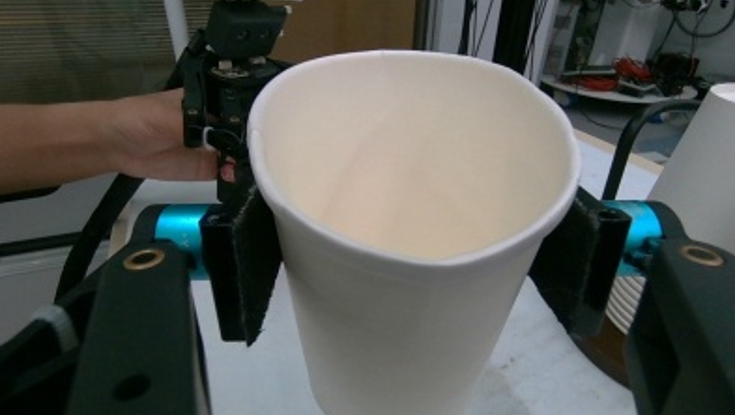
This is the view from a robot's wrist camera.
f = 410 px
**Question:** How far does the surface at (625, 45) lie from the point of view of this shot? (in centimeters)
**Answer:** Its depth is about 294.2cm.

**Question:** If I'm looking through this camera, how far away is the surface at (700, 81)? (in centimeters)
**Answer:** Maybe 299.3cm.

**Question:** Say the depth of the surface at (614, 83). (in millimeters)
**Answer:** It's roughly 2884mm from the lens.

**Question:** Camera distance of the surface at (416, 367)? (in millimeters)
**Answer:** Its depth is about 83mm.

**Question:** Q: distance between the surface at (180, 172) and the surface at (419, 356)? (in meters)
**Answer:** Roughly 0.289m in a straight line.

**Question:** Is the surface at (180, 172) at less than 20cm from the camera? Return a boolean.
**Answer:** false

